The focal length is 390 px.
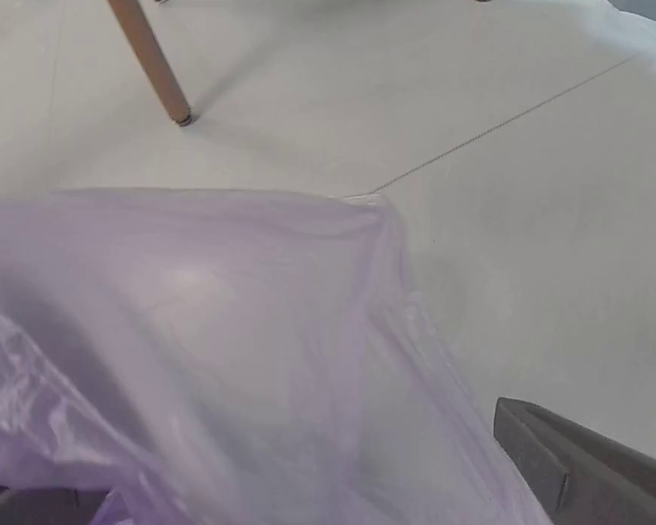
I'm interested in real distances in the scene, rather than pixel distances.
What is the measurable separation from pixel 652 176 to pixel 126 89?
25.63 inches

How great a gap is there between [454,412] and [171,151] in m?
0.39

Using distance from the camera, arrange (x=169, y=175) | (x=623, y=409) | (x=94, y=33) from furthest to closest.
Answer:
(x=94, y=33) > (x=169, y=175) > (x=623, y=409)

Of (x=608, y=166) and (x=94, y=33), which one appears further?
(x=94, y=33)

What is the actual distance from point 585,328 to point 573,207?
10.0cm

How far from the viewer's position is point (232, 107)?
0.42 m

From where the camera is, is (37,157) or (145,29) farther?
(37,157)

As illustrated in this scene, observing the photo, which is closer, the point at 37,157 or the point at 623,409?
the point at 623,409

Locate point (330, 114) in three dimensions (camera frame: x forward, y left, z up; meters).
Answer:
(0.381, -0.003, 0.152)

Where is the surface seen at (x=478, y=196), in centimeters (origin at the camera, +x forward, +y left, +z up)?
(31.0, -12.6, 5.4)

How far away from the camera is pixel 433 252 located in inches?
11.91

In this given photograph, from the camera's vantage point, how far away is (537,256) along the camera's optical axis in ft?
0.93

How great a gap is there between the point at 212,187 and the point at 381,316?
0.706 feet

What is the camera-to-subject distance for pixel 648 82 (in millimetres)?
312

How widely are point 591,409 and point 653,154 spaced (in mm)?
236

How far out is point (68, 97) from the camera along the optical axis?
534 mm

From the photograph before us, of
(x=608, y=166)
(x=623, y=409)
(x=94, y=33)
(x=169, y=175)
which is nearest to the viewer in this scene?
(x=623, y=409)

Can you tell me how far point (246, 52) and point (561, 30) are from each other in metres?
0.40

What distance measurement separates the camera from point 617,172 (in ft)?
0.95

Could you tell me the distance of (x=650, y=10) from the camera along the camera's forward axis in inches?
12.17

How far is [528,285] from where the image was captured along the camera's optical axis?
27.9cm

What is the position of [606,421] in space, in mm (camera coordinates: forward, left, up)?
(236, -200, -118)

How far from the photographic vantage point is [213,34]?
0.50 m
